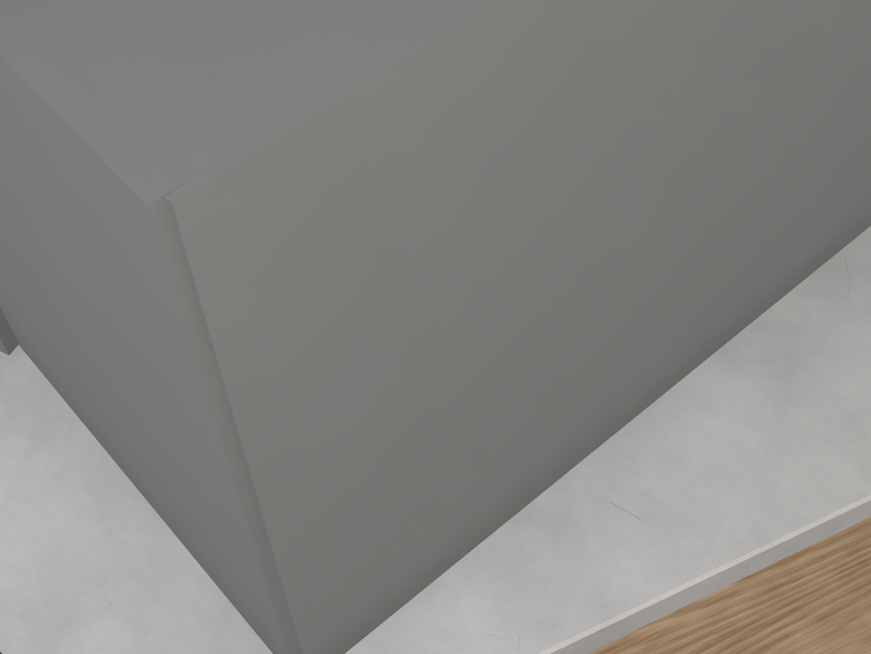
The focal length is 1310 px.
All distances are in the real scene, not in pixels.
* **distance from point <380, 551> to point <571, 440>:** 12.7 centimeters
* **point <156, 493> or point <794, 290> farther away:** point <794, 290>
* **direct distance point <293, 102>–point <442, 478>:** 25.7 centimeters
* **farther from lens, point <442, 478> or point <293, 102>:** point <442, 478>
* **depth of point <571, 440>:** 65.6 centimeters
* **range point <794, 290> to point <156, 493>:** 37.2 centimeters
